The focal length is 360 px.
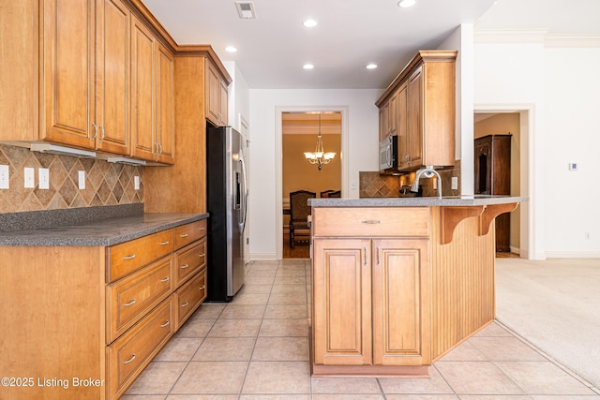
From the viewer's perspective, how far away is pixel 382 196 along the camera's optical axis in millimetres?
5473

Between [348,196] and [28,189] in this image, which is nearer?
[28,189]

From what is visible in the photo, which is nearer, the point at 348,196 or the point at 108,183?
the point at 108,183

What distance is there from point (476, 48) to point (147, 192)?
4.30 m

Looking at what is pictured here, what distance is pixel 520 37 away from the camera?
4586 millimetres

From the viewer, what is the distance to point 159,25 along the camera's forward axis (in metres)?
2.83

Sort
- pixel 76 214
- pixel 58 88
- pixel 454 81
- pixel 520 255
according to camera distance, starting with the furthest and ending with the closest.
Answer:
pixel 520 255
pixel 454 81
pixel 76 214
pixel 58 88

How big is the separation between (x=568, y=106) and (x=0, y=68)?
20.5 ft

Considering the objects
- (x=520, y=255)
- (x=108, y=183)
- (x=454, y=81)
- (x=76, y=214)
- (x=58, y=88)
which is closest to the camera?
(x=58, y=88)

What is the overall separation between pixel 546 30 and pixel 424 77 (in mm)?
2394

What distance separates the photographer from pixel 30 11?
158 cm

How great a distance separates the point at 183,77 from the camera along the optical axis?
3328 mm

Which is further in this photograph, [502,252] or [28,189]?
[502,252]

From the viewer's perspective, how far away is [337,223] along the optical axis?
1918 mm

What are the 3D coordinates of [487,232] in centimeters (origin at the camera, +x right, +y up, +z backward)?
(131, -23, -250)

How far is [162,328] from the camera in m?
2.22

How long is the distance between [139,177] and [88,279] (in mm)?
1873

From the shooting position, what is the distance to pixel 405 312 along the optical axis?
1924 millimetres

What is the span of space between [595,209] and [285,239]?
17.2 feet

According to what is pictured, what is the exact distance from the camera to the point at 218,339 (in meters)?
2.51

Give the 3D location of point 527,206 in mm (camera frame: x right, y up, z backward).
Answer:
(3196, -92, -5004)

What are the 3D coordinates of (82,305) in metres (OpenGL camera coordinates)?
(-0.94, -0.46, -1.55)

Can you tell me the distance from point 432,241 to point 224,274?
2062 mm
